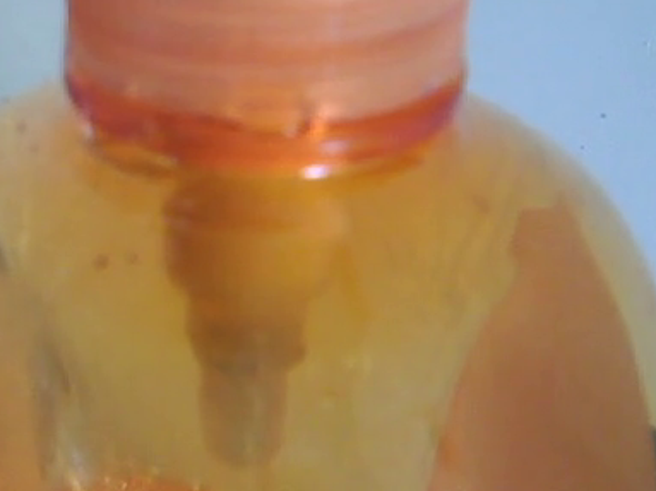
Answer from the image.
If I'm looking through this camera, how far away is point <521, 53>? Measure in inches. ~15.1 inches
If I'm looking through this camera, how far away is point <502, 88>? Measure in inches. ~15.4 inches
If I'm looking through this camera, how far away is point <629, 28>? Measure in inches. ~13.8 inches
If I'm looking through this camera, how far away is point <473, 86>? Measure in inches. ~15.8 inches
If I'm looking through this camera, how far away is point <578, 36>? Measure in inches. ~14.3 inches
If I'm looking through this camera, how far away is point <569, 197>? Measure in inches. ~14.7 inches
